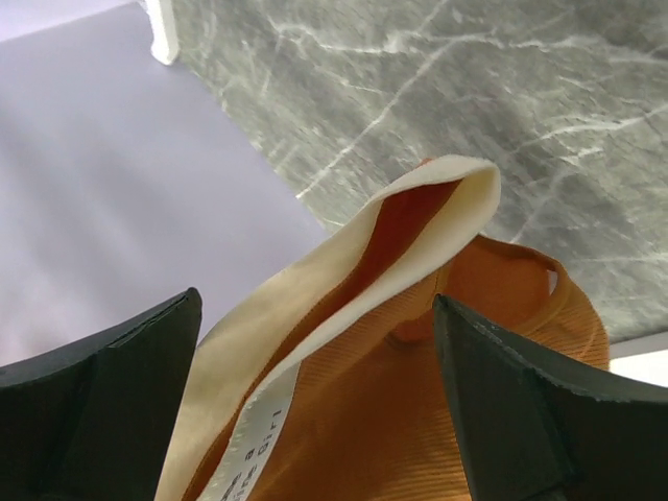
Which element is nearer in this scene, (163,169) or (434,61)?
(434,61)

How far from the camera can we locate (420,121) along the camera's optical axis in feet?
0.99

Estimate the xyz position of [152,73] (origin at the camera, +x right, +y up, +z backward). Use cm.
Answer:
(-24.9, 24.9, -56.0)

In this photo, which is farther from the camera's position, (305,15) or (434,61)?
(305,15)

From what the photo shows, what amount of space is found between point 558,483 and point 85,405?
8.9 centimetres

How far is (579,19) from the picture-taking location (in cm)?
19.2

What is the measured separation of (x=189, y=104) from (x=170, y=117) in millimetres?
32

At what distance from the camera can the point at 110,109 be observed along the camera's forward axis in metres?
0.53

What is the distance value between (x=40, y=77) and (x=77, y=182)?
16.5 centimetres

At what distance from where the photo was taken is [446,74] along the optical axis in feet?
0.86

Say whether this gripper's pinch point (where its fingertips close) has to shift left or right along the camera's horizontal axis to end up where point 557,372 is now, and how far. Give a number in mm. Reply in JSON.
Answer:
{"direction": "right", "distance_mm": 50}

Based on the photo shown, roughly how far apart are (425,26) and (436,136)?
0.07m

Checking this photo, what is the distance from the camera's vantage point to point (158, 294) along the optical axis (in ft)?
1.50

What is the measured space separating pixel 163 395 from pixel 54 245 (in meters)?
0.43

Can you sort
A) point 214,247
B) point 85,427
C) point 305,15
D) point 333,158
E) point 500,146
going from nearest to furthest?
1. point 85,427
2. point 500,146
3. point 305,15
4. point 333,158
5. point 214,247

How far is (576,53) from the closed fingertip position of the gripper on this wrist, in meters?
0.18

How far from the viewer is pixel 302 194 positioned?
513 mm

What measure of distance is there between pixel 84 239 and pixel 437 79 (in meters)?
0.42

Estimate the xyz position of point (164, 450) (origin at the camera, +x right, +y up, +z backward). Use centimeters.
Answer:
(-4.9, -5.7, -11.7)

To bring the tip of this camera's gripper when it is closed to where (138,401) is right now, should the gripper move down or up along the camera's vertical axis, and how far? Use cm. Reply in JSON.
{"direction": "down", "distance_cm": 2.0}

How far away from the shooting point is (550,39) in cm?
20.5

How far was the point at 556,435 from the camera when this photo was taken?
0.07 meters

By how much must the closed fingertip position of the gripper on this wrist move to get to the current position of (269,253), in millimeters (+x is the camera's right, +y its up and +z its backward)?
(-71, 18, -352)

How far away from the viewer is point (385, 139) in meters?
0.34

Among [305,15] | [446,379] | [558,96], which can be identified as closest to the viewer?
[446,379]

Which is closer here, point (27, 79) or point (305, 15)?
point (305, 15)

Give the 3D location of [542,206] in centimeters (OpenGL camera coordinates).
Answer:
(13.5, 3.0, -26.1)
